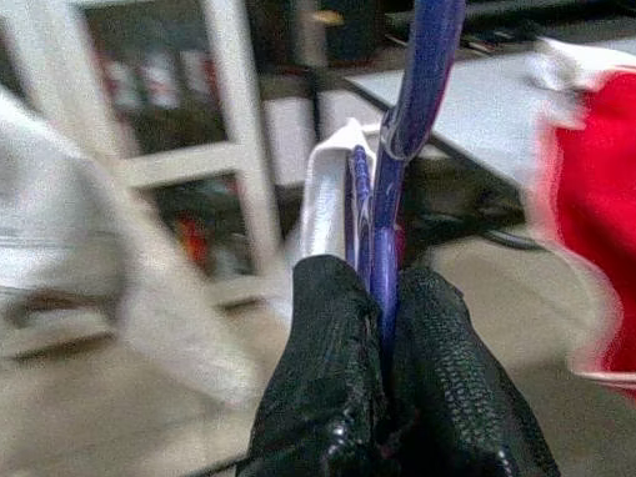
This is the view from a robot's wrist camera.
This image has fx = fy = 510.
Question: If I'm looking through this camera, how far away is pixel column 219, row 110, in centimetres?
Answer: 103.6 centimetres from the camera.

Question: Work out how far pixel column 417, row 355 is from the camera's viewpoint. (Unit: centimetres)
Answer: About 6.8 centimetres from the camera.

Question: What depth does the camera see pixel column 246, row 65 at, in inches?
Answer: Estimated at 38.9 inches.

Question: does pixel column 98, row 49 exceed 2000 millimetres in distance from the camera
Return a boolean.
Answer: False

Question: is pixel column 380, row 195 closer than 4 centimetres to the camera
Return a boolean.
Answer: False

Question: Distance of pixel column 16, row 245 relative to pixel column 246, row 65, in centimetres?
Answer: About 65.3 centimetres.

